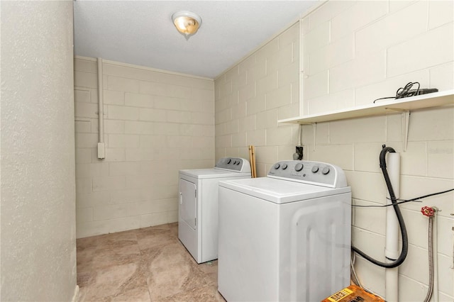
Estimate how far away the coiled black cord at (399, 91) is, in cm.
115.9
